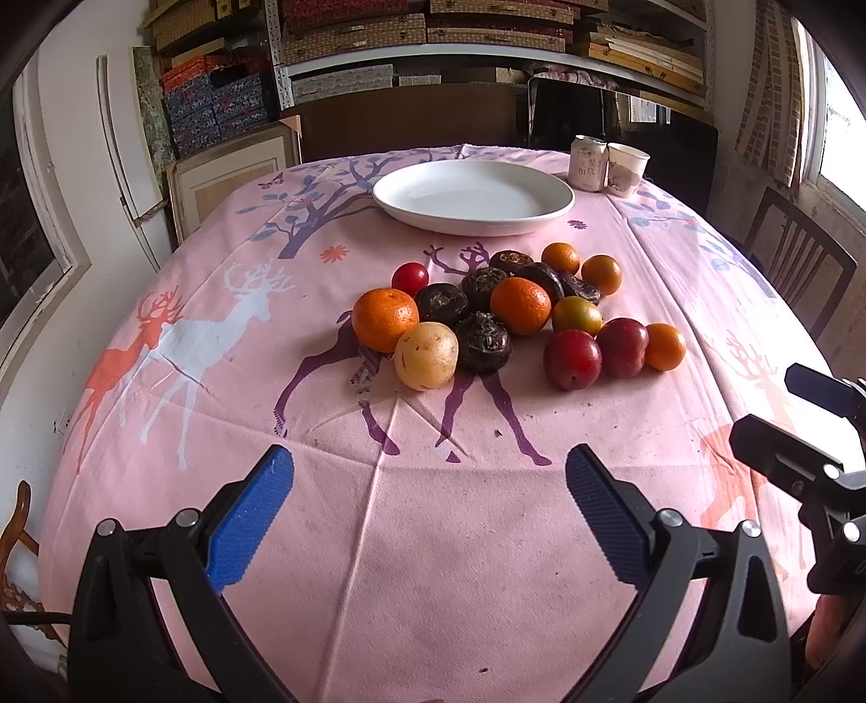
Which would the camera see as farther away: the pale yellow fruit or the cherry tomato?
The cherry tomato is deeper.
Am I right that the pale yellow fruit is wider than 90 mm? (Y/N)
N
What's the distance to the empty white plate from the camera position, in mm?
I'd estimate 418 mm.
